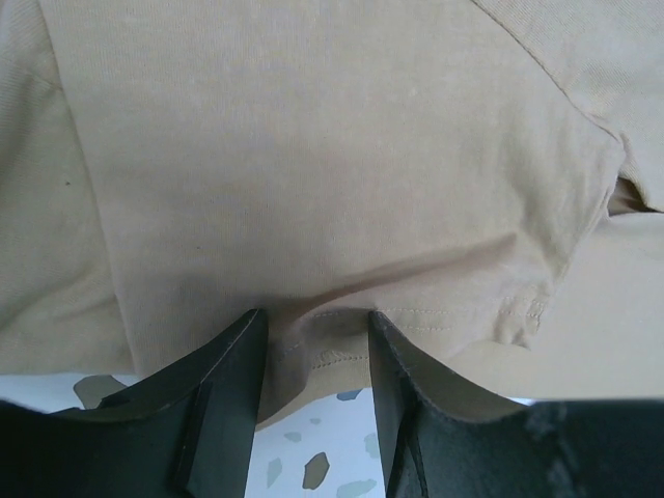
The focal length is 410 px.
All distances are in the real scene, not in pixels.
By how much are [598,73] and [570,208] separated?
58 mm

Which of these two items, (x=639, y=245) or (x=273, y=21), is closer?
(x=273, y=21)

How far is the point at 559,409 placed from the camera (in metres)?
0.03

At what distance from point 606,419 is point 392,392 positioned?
0.190ft

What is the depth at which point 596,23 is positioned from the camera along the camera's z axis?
160 mm

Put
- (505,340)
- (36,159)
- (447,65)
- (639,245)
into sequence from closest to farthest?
(36,159) → (447,65) → (505,340) → (639,245)

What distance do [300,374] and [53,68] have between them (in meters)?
0.13

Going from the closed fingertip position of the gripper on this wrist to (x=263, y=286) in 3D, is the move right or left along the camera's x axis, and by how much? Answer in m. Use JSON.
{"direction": "left", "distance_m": 0.019}

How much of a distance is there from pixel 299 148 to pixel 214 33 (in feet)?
0.14

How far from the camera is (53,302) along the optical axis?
0.13 meters

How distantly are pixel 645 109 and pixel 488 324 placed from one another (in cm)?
12.3

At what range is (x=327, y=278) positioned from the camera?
153 millimetres

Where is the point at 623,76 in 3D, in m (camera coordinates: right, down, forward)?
(0.122, -0.076, 0.172)

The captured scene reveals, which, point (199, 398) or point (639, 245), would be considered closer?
point (199, 398)

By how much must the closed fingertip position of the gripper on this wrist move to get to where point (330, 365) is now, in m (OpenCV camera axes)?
(0.005, 0.022, 0.018)

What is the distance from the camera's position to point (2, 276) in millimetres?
117

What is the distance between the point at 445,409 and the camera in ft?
0.21

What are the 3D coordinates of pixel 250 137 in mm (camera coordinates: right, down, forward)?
(-28, -36, 128)

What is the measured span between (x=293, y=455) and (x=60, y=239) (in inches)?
5.01

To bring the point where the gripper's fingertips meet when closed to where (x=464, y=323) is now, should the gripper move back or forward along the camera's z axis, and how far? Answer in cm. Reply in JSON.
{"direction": "forward", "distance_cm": 2.3}

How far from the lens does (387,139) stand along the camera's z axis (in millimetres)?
144

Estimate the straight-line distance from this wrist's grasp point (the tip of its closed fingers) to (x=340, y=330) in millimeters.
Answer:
17

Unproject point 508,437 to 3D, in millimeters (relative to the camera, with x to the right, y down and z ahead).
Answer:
(16, 18, 39)

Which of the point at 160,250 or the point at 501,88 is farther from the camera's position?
the point at 501,88

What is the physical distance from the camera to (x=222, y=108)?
12.3 centimetres

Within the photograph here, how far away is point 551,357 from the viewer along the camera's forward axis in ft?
0.72

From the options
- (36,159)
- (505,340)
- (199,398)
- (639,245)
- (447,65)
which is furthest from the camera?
(639,245)
